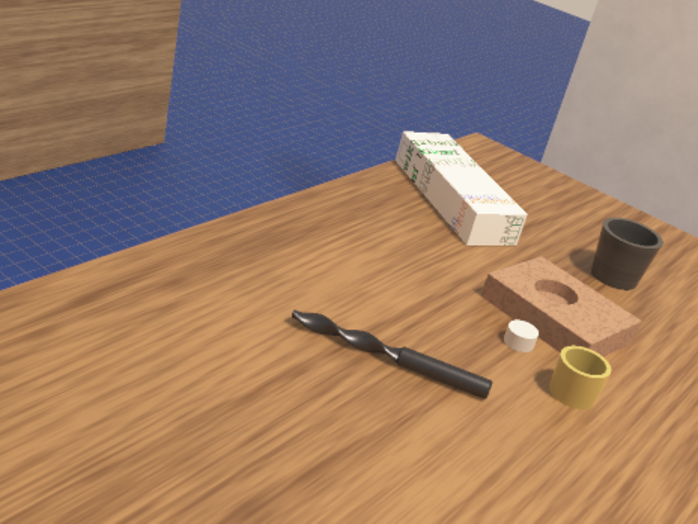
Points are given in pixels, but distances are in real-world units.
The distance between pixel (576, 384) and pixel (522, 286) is 0.110m.
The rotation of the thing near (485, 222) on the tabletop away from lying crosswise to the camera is 70 deg.
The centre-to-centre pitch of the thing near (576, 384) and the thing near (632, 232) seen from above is 0.191m.
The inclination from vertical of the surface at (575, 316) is 90 deg.
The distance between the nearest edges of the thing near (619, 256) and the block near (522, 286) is 0.052m.
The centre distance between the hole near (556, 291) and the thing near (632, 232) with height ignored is 0.109m.
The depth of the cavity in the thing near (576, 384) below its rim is 0.025m.
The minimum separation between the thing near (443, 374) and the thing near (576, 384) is 0.046m.
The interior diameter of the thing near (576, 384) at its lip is 0.028m.
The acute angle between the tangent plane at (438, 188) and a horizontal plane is 90 deg.
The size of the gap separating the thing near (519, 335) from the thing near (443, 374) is 0.060m.
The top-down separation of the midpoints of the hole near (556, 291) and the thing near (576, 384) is 0.096m.
